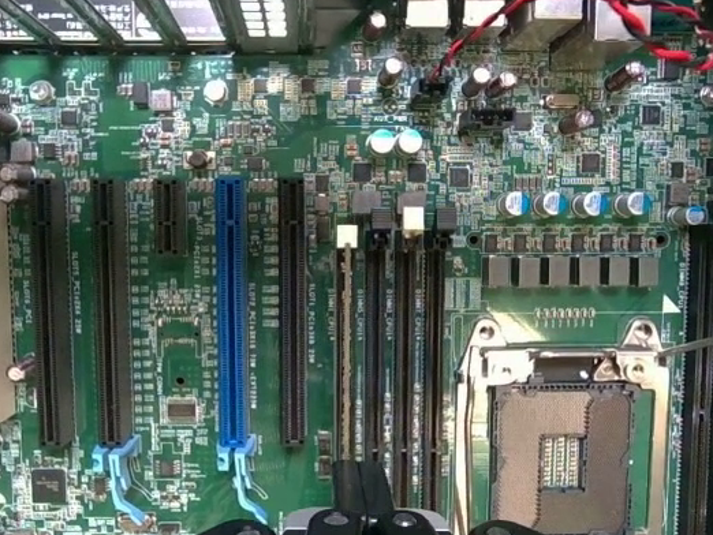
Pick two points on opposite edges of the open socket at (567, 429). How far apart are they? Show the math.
True size: about 7.8 cm
Opposite edges: (455, 428), (667, 430)
Apparent size = sqrt((667 - 455)^2 + (430 - 428)^2) = 212 px
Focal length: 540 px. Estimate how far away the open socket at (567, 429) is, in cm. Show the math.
Depth = focal length * true size / apparent size = 540 * 7.8 / 212 = 19.9 cm
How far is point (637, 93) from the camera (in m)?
0.186
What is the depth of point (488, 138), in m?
0.186
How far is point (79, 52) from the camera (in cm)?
18.2
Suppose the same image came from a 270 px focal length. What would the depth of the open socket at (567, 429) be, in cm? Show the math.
Depth = focal length * true size / apparent size = 270 * 7.8 / 212 = 9.9 cm
